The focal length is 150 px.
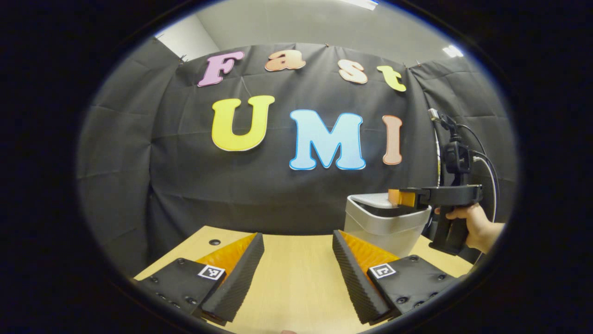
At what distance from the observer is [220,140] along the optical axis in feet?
2.32

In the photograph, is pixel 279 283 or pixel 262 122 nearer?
pixel 279 283

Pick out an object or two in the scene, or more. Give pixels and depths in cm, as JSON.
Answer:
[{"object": "table", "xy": [296, 273], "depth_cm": 42.5}]

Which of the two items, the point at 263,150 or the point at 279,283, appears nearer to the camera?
the point at 279,283

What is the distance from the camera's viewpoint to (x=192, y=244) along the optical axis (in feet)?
1.70

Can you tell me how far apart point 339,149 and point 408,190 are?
1.748 feet

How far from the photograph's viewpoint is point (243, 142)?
71.4 centimetres

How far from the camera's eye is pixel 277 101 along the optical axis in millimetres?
719

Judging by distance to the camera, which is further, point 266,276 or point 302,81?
point 302,81

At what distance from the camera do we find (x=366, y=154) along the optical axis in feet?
2.44

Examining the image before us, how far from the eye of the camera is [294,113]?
714mm

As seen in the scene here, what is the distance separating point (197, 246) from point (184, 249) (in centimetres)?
8.0

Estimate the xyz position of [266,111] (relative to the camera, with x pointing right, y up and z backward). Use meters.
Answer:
(-0.148, 0.363, -0.713)

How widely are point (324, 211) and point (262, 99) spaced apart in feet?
2.50

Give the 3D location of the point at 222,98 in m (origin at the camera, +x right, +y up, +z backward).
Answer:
(-0.427, 0.496, -0.703)

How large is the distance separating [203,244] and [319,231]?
24.65 inches

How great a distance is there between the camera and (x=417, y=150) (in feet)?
2.45

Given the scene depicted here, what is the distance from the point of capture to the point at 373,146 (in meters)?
0.74
